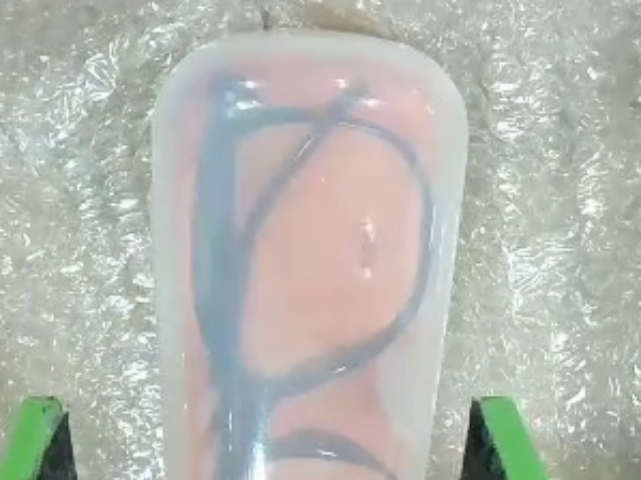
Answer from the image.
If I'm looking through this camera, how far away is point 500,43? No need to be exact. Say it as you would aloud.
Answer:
sixteen centimetres
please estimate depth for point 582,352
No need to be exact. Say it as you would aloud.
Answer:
nineteen centimetres
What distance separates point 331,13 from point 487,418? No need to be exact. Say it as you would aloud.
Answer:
nine centimetres
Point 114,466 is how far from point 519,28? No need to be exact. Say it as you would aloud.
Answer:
sixteen centimetres
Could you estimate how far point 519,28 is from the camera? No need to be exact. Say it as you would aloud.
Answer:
sixteen centimetres
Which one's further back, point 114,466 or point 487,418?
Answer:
point 114,466
